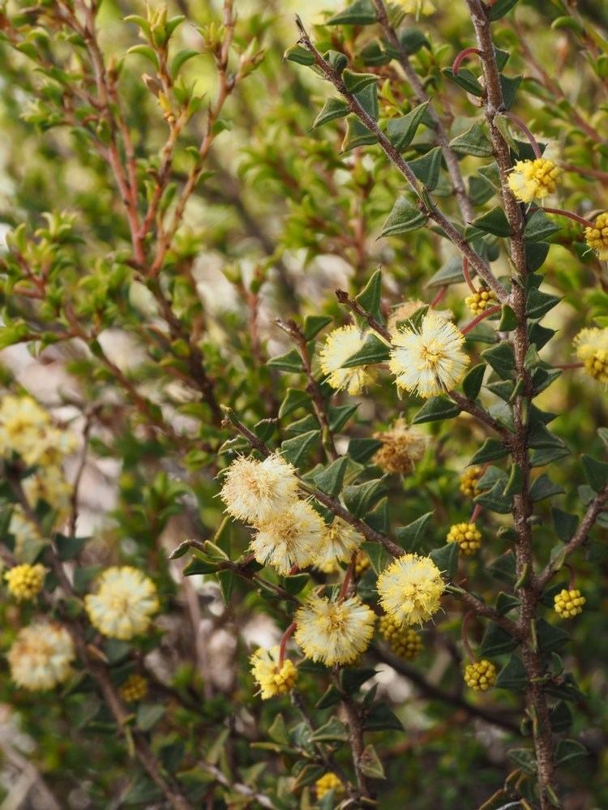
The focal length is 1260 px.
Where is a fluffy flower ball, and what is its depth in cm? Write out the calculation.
Pixel: (429, 357)
Opposite edges: (406, 389), (452, 323)
Size in the image = sqrt((452 - 406)^2 + (389 - 323)^2) = 80 px
True size ≈ 1.1 cm
Depth = focal length * true size / size in the image = 1260 * 1.1 / 80 = 17.3 cm
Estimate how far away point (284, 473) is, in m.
0.17
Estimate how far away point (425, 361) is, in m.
0.17
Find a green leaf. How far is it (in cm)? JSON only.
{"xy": [369, 353], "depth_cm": 17.5}
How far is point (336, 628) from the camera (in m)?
0.18
